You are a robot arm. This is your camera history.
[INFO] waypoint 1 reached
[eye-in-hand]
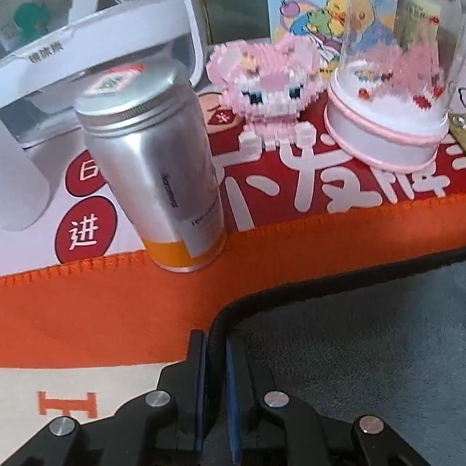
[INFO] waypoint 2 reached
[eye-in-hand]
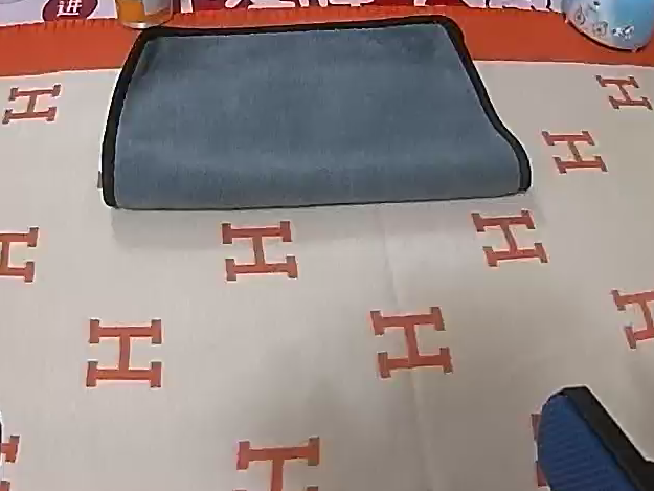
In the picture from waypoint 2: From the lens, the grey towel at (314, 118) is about 18.9 inches away.
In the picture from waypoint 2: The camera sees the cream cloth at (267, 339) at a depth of 15.1 inches.
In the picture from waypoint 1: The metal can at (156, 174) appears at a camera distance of 4.8 inches.
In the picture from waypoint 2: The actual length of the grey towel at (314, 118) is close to 11.8 inches.
